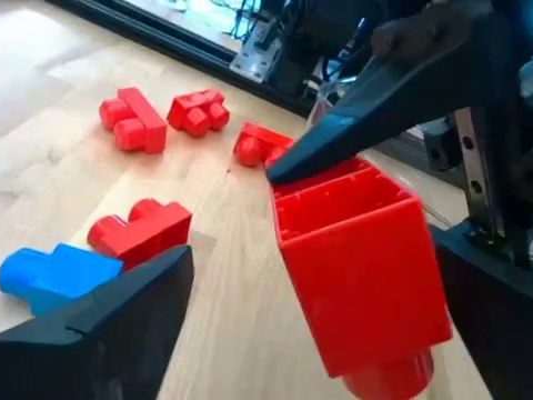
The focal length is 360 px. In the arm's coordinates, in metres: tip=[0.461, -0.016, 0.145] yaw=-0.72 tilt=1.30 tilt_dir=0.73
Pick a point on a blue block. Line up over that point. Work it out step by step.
Blue block: at (44, 278)
Spot straight below the gripper: (311, 266)
Error right in the image ≈ -0.099 m
Error up in the image ≈ 0.052 m, after correcting for the viewing angle (in raw pixels, the point is below the landing spot)
Image right, in the arm's axes = (cos(yaw), sin(yaw)) = (cos(-0.72), sin(-0.72)) = (0.752, -0.659)
Image up, in the arm's axes = (-sin(yaw), cos(yaw)) = (0.659, 0.752)
Move = error right · image right + error up · image up = -0.099 · (0.752, -0.659) + 0.052 · (0.659, 0.752) = (-0.040, 0.104) m
Goal = tip + move = (0.461, -0.016) + (-0.040, 0.104) = (0.421, 0.088) m
Length of the move = √((-0.040)² + 0.104²) = 0.111 m
Lined up to begin with (within 0.02 m)? 0.111 ≥ 0.02, so no
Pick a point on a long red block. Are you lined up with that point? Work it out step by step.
Long red block: at (355, 245)
Spot straight below the gripper: (311, 266)
Error right in the image ≈ -0.004 m
Error up in the image ≈ -0.018 m, after correcting for the viewing angle (in raw pixels, the point is above the landing spot)
Image right, in the arm's axes = (cos(yaw), sin(yaw)) = (cos(-0.72), sin(-0.72)) = (0.752, -0.659)
Image up, in the arm's axes = (-sin(yaw), cos(yaw)) = (0.659, 0.752)
Move = error right · image right + error up · image up = -0.004 · (0.752, -0.659) + (-0.018) · (0.659, 0.752) = (-0.015, -0.011) m
Goal = tip + move = (0.461, -0.016) + (-0.015, -0.011) = (0.446, -0.027) m
Length of the move = √((-0.015)² + (-0.011)²) = 0.019 m
Lined up (within 0.02 m)? 0.019 < 0.02, so yes
